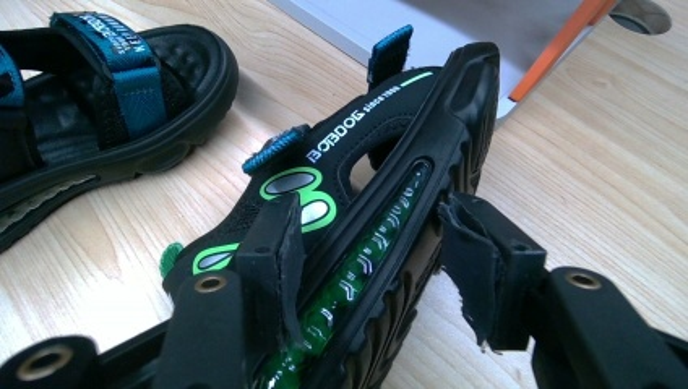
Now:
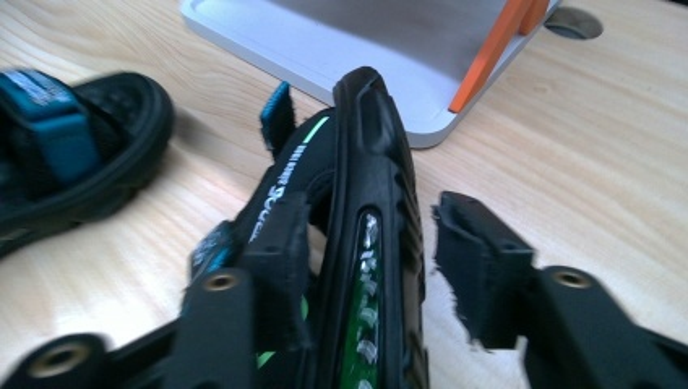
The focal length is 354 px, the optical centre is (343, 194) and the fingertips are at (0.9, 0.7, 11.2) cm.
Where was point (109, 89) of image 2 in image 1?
[175, 42]
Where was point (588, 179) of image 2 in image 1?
[640, 181]
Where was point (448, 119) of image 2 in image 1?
[508, 107]
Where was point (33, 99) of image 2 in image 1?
[113, 48]
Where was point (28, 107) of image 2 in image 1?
[109, 56]
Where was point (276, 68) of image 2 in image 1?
[335, 36]
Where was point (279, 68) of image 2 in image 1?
[338, 36]
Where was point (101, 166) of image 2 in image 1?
[167, 120]
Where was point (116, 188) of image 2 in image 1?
[178, 144]
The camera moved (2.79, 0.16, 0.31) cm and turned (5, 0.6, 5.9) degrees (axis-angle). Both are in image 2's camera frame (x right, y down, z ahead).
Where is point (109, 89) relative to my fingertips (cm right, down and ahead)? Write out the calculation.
Match in image 1: (175, 42)
Lens distortion: small
Without the rotation = (175, 42) rotated by (-5, -0.6, -5.9) degrees = (163, 94)
Disparity in x = 163 − 109 = 54 px
Pixels from centre = 163 − 343 = -180 px
Depth = (focal length × move right − pixels from centre × move ahead) ÷ disparity = (354 × 2.79 − (-180) × 0.31) ÷ 54 = (987.66 − (-55.8)) ÷ 54 = 1043.46 ÷ 54 = 19.3 cm
Right of the camera ≈ -12.9 cm
Down from the camera ≈ -5.8 cm
From the fingertips = (right, down, depth) − fingertips = (-12.9, -5.8, 19.3) − (0.9, 0.7, 11.2) = (-13.8, -6.5, 8.1) cm
If I closed now, would that point be between the fingertips? no
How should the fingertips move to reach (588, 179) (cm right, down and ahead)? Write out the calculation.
Match in image 1: (640, 181)
Lens distortion: small
Without the rotation = (640, 181) rotated by (-5, -0.6, -5.9) degrees = (632, 182)
Disparity in x = 632 − 588 = 44 px
Pixels from centre = 632 − 343 = 289 px
Depth = (focal length × move right − pixels from centre × move ahead) ÷ disparity = (354 × 2.79 − 289 × 0.31) ÷ 44 = (987.66 − 89.59) ÷ 44 = 898.07 ÷ 44 = 20.4 cm
Right of the camera ≈ 14.3 cm
Down from the camera ≈ -0.9 cm
From the fingertips = (right, down, depth) − fingertips = (14.3, -0.9, 20.4) − (0.9, 0.7, 11.2) = (13.4, -1.6, 9.2) cm
If I closed now, would that point be between the fingertips? no
